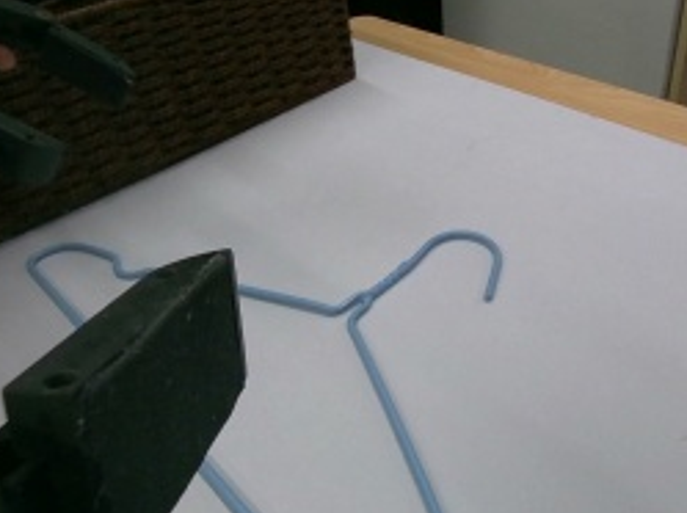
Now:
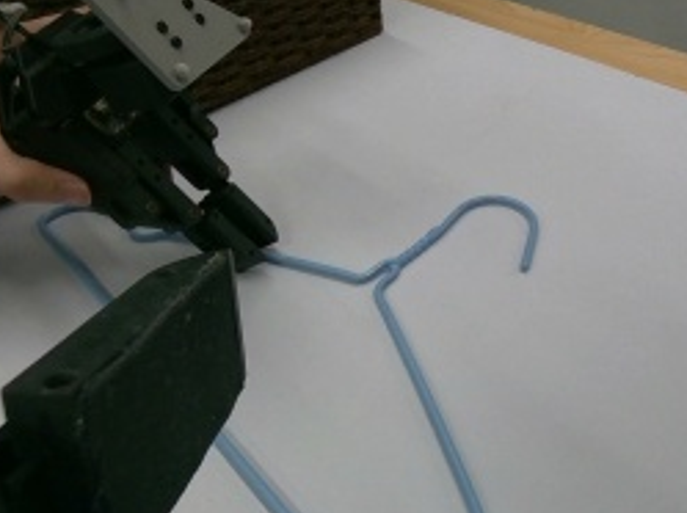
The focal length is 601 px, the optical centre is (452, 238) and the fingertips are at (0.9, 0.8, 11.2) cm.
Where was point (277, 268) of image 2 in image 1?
[254, 302]
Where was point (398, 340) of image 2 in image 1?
[369, 367]
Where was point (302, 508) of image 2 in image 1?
out of view
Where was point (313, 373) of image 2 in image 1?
[288, 400]
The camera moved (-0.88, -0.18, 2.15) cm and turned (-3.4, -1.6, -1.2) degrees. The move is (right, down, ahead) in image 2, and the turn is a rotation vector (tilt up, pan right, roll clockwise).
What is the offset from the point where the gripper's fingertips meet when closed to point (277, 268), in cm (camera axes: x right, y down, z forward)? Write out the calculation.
Same point in image 1: (254, 302)
Lens distortion: small
Corrected for the turn = (254, 302) rotated by (3.4, 1.6, 1.2) degrees = (272, 262)
Shift in y = 262 - 268 = -6 px, too small to triangulate
Estimated depth ≈ 31.4 cm
Right of the camera = (x - centre x) · depth / focal length = (277 - 452) · 31.4 / 601 = -9.1 cm
Down from the camera = (y - centre y) · depth / focal length = (268 - 238) · 31.4 / 601 = 1.6 cm
Offset = (right, down, depth) - fingertips = (-9.1, 1.6, 31.4) - (0.9, 0.8, 11.2) = (-10.0, 0.8, 20.2) cm
Between the fingers? no
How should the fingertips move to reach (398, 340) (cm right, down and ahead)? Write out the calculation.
Same point in image 1: (369, 367)
Lens distortion: small, but there's too little parallax to triangulate reliably
Estimated depth ≈ 27.3 cm
Right of the camera = (x - centre x) · depth / focal length = (398 - 452) · 27.3 / 601 = -2.5 cm
Down from the camera = (y - centre y) · depth / focal length = (340 - 238) · 27.3 / 601 = 4.6 cm
Offset = (right, down, depth) - fingertips = (-2.5, 4.6, 27.3) - (0.9, 0.8, 11.2) = (-3.4, 3.8, 16.1) cm
Between the fingers? no
